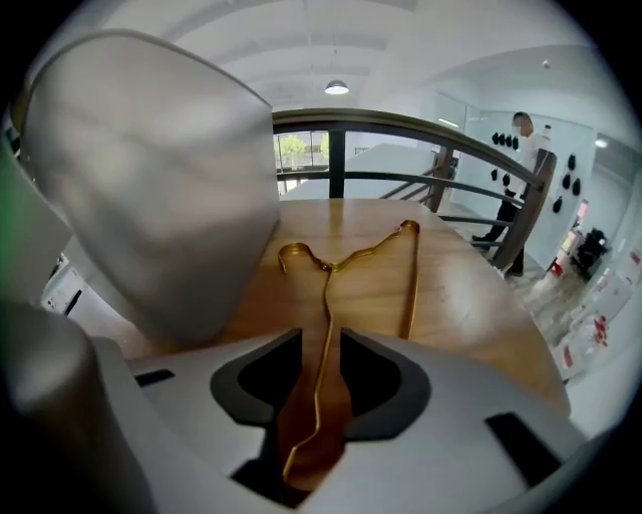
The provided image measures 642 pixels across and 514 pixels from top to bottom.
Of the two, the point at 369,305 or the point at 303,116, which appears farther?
the point at 303,116

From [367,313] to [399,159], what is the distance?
7.543 feet

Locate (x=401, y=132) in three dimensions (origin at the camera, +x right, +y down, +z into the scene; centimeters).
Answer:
(29.8, -45.1, 42.9)

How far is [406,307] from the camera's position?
0.497ft

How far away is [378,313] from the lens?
0.15 m

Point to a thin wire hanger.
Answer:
(325, 302)

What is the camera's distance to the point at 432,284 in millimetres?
173

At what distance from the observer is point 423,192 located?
1935 mm

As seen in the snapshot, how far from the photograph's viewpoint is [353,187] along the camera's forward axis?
6.369ft

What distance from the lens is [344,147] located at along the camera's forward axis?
479 mm

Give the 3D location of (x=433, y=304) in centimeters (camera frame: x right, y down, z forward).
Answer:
(13.4, 6.1, 15.0)

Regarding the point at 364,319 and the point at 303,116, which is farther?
the point at 303,116

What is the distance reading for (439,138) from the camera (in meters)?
0.42

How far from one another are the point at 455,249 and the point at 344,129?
50.2 cm

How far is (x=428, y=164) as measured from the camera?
1706mm

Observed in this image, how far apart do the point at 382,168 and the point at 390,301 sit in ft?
7.08

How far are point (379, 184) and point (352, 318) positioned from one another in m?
2.19
